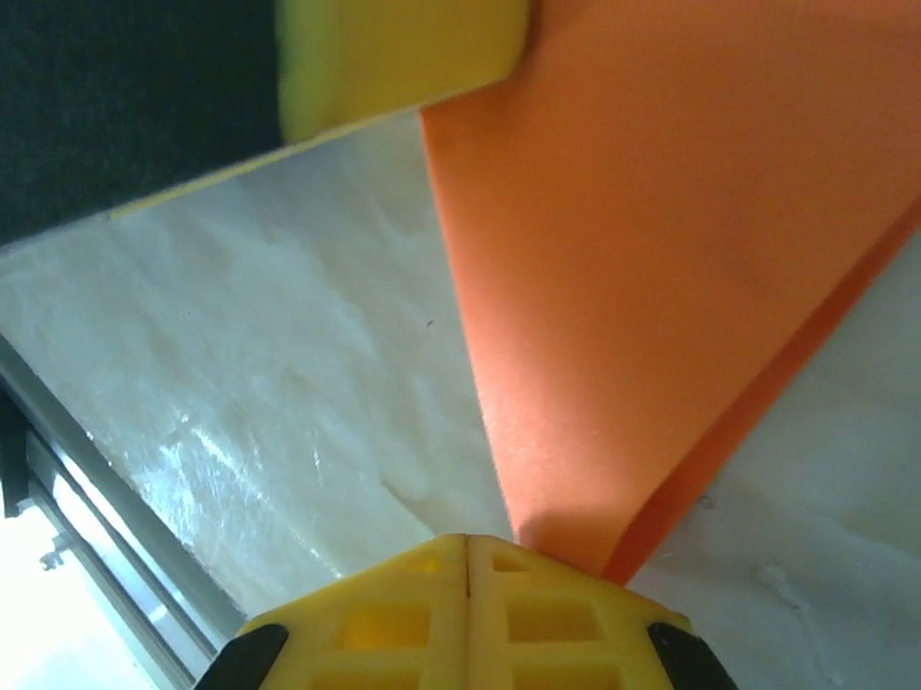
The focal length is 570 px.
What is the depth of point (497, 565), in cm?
8.0
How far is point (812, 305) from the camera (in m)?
0.066
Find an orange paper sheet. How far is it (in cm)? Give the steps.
Location: (685, 186)
Edge pixels: (458, 290), (861, 290)
Size in the image = 861 - 458 = 403 px
Physical size ≈ 5.5 cm
Depth = focal length · physical size / size in the image = 570 · 5.5 / 403 = 7.8 cm
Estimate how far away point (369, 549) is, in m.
0.128
